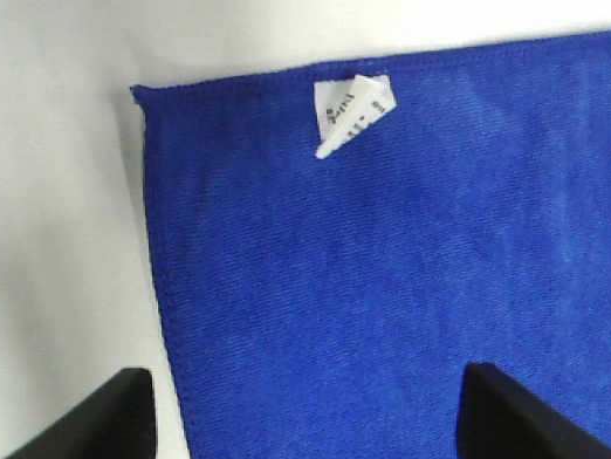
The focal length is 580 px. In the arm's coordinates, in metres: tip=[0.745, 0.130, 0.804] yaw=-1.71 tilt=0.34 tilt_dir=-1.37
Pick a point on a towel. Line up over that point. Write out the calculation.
Towel: at (496, 223)
Spot straight below the gripper: (232, 299)
Error right in the image ≈ 0.098 m
Error up in the image ≈ 0.021 m
Image right, in the arm's axes = (cos(yaw), sin(yaw)) = (cos(-1.71), sin(-1.71)) = (-0.139, -0.990)
Image up, in the arm's axes = (-sin(yaw), cos(yaw)) = (0.990, -0.139)
Move = error right * image right + error up * image up = 0.098 * (-0.139, -0.990) + 0.021 * (0.990, -0.139) = (0.007, -0.100) m
New position = tip + move = (0.745, 0.130) + (0.007, -0.100) = (0.752, 0.030) m
Length of the move = sqrt(0.007^2 + (-0.100)^2) = 0.100 m
Lined up before the move (within 0.02 m)? 0.100 >= 0.02, so no
